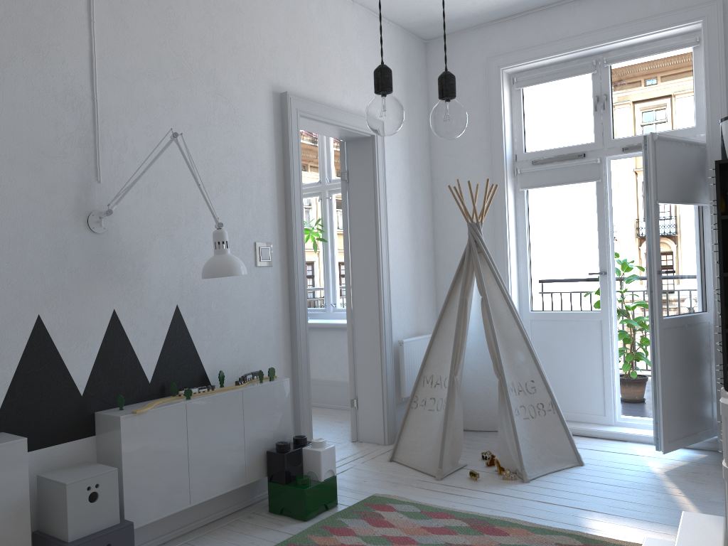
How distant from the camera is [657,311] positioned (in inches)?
139

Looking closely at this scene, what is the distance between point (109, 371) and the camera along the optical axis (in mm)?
2615

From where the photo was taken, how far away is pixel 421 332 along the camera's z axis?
4667 mm

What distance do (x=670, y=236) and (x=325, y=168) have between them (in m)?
3.18

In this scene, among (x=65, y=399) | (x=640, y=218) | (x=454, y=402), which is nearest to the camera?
(x=65, y=399)

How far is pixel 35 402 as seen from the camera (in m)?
2.36

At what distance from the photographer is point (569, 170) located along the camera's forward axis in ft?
14.3

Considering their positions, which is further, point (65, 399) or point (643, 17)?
point (643, 17)

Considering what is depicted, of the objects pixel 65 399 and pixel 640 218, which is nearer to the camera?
pixel 65 399

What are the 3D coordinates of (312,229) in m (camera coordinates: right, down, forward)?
(-0.48, -0.45, 5.90)

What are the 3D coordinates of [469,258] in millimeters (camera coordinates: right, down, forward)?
(655, -122, 3909)

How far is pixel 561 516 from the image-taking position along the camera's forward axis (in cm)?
287

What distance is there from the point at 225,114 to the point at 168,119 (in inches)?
14.2

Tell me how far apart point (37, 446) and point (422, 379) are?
2.20 m

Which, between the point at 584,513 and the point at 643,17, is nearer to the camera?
the point at 584,513

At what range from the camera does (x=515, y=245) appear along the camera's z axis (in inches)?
180

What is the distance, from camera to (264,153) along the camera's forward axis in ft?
11.1

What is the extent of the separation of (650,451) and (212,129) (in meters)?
3.14

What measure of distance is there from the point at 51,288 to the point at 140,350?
0.47 meters

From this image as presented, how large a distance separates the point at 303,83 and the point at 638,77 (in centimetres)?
218

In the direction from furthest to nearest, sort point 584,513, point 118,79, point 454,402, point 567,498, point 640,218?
1. point 640,218
2. point 454,402
3. point 567,498
4. point 584,513
5. point 118,79

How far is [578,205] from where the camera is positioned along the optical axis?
171 inches

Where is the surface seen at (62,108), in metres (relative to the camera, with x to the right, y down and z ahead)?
(-1.19, -0.67, 2.49)
